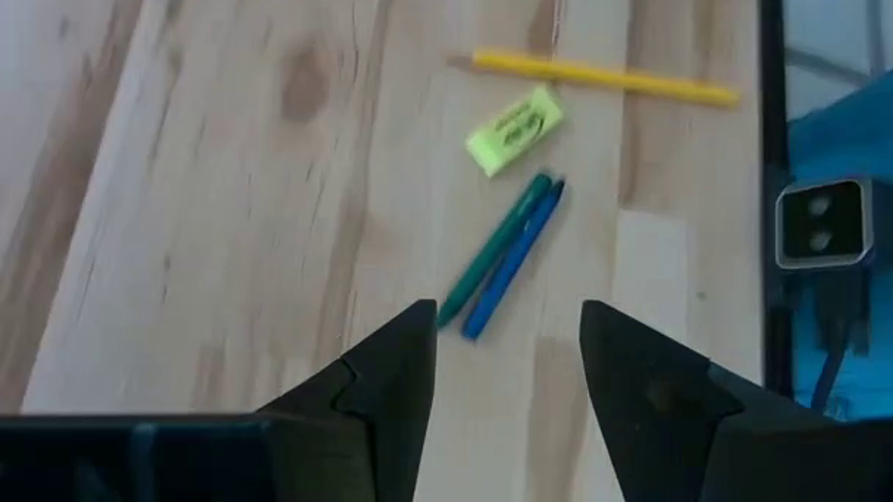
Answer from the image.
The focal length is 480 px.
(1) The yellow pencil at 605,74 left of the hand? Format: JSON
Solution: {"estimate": false}
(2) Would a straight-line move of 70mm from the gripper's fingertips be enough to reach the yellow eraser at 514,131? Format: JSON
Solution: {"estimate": false}
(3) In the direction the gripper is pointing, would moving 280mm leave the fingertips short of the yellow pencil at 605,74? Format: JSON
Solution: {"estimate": false}
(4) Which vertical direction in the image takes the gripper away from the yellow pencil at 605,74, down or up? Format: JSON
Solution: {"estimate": "down"}
